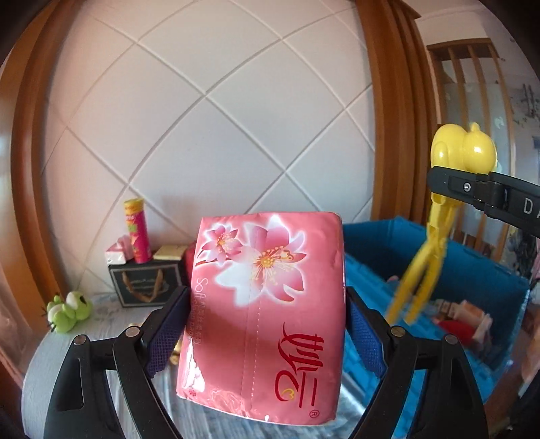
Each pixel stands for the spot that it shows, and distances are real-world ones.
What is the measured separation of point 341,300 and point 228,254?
0.200 feet

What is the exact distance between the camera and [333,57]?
65.1 cm

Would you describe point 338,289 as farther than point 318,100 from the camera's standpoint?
No

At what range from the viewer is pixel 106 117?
0.49 meters

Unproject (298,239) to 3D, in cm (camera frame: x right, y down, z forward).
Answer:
(1.7, 0.5, 10.3)

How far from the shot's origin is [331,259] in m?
0.10

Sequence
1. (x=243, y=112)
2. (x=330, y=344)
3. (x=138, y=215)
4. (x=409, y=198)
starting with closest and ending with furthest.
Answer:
(x=330, y=344) < (x=138, y=215) < (x=243, y=112) < (x=409, y=198)

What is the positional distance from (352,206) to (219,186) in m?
0.60

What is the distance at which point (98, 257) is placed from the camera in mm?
630

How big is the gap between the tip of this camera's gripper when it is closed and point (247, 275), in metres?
0.04

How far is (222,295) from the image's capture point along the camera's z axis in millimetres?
98

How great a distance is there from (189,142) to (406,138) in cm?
90.0

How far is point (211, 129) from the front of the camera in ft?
2.09

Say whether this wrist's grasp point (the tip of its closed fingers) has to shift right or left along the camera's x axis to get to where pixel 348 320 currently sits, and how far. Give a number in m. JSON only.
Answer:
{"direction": "right", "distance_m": 0.043}

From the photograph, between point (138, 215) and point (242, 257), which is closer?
point (242, 257)

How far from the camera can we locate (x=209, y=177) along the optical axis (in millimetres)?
688

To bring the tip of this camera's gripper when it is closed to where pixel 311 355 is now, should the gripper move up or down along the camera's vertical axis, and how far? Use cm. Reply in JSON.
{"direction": "down", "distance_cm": 1.9}

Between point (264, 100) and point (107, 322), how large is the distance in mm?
972

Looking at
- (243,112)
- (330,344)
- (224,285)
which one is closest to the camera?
(330,344)

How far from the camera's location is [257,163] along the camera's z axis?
0.72 m

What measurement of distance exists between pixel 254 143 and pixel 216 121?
0.16 m

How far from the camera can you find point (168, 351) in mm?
76

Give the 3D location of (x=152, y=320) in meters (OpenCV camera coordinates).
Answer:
(-0.049, 0.040, 0.075)

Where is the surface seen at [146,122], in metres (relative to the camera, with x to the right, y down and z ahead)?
(-0.407, -0.370, 0.557)

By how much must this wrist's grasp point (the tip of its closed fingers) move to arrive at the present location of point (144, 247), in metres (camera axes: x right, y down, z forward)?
(-0.383, 0.018, 0.449)

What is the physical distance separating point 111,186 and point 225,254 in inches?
28.66

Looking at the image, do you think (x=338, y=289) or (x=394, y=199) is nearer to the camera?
(x=338, y=289)
